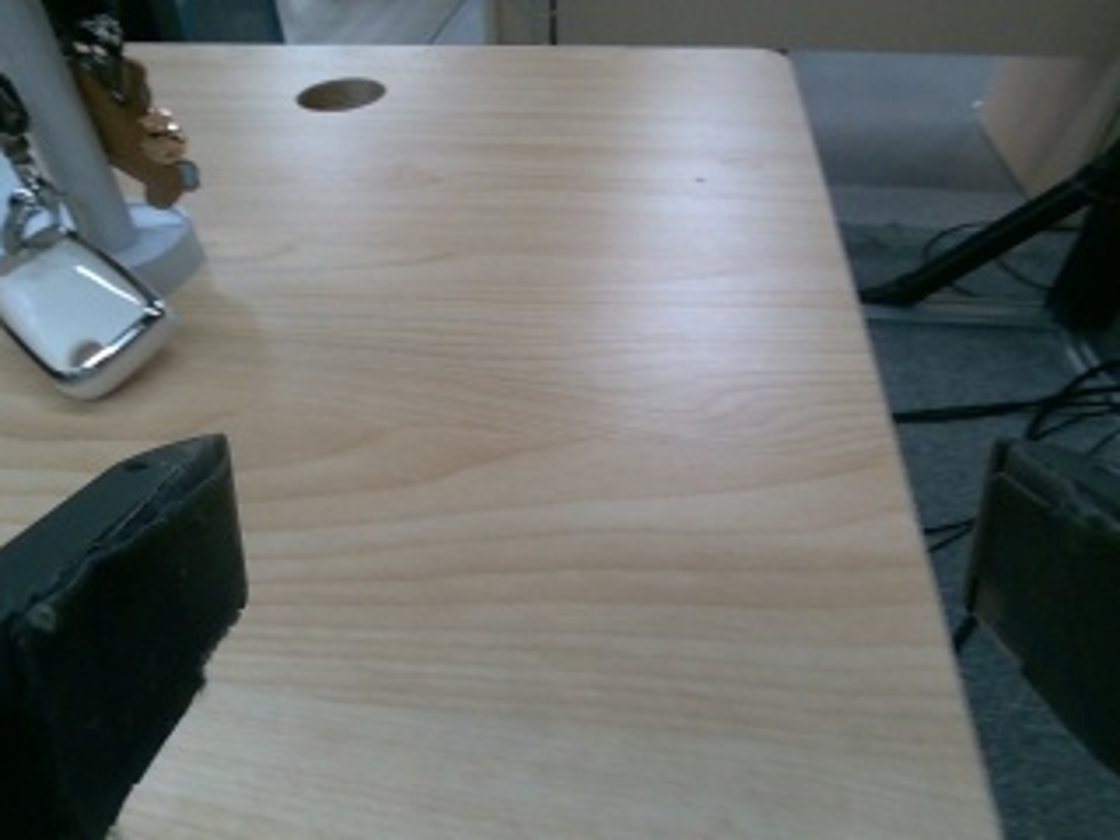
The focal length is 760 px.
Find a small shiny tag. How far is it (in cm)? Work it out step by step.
Pixel: (92, 323)
Endpoints: (26, 347), (117, 265)
Size in pixels = √((117 − 26)² + (347 − 265)²) = 122 px
Physical size ≈ 3.7 cm
Depth = focal length × physical size ÷ size in pixels = 760 × 3.7 ÷ 122 = 23.0 cm
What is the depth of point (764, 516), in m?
0.197
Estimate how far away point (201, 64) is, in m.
0.473
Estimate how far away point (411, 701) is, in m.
0.163
